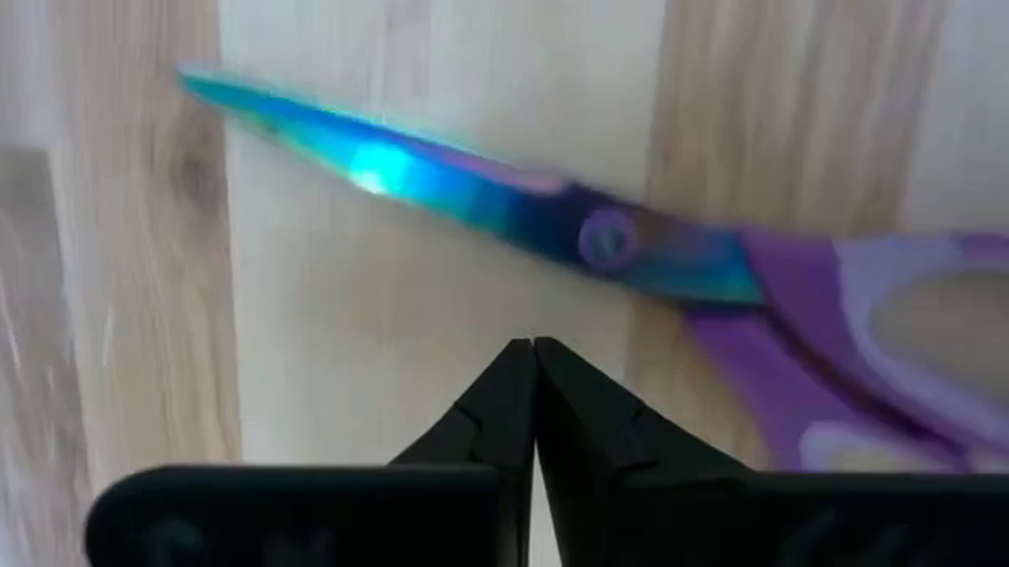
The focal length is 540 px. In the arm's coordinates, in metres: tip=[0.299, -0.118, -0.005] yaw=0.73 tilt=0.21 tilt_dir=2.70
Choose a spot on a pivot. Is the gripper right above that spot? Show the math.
Pivot: at (604, 235)
Spot straight below the gripper: (536, 353)
Gap right in the image ~ 0.013 m
Gap up in the image ~ 0.026 m
Image right, in the arm's axes = (cos(yaw), sin(yaw)) = (cos(0.73), sin(0.73)) = (0.745, 0.667)
Image up, in the arm's axes = (-sin(yaw), cos(yaw)) = (-0.667, 0.745)
Move = gap right * image right + gap up * image up = 0.013 * (0.745, 0.667) + 0.026 * (-0.667, 0.745) = (-0.008, 0.028) m
Goal = tip + move = (0.299, -0.118) + (-0.008, 0.028) = (0.291, -0.090) m
Length of the move = sqrt((-0.008)**2 + 0.028**2) = 0.029 m
Lined up (within 0.02 m)? 0.029 >= 0.02, so no
